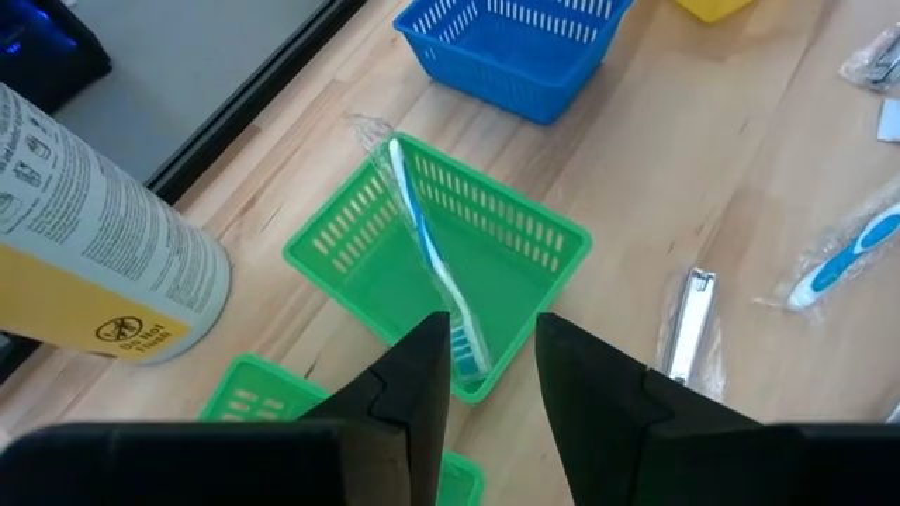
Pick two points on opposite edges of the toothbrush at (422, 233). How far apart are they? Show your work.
Real span: about 15.7 cm
Edge pixels: (388, 142), (477, 376)
Apparent span = sqrt((477 - 388)^2 + (376 - 142)^2) = 250 px
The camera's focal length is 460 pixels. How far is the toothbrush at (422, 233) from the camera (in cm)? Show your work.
Distance from the camera = focal length * real span / apparent span = 460 * 15.7 / 250 = 28.9 cm
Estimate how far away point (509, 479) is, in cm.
25.4
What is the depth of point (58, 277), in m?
0.22
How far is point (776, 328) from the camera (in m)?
0.27
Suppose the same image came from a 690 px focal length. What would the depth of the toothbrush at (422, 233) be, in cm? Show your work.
Distance from the camera = focal length * real span / apparent span = 690 * 15.7 / 250 = 43.3 cm
